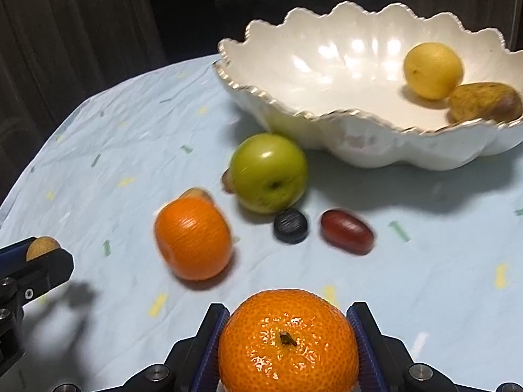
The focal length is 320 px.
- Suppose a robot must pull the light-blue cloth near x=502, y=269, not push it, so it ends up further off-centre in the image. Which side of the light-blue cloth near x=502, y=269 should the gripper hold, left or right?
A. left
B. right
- B
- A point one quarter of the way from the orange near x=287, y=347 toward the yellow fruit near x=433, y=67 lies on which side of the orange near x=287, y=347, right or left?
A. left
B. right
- B
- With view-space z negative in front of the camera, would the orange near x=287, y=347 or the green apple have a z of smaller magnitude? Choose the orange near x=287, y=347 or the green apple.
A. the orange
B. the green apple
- A
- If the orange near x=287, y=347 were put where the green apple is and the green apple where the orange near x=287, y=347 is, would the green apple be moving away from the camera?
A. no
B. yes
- A
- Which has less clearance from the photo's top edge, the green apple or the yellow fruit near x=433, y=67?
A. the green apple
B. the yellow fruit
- B
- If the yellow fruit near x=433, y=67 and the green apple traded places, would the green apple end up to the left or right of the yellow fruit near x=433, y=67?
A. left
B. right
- B
